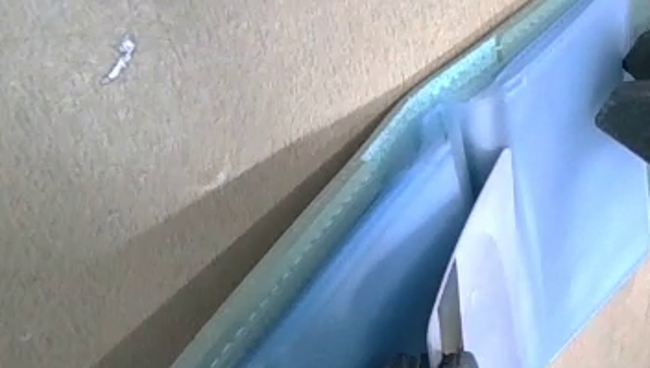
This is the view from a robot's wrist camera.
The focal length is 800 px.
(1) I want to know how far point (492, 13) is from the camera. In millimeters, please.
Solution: 160 millimeters
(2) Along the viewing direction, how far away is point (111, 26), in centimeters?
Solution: 11.3 centimeters
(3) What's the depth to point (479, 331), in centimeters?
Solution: 16.6 centimeters
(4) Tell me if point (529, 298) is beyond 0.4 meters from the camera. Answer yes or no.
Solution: No
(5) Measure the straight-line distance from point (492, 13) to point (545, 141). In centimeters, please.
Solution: 3.2 centimeters
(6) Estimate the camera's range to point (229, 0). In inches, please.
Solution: 4.8 inches
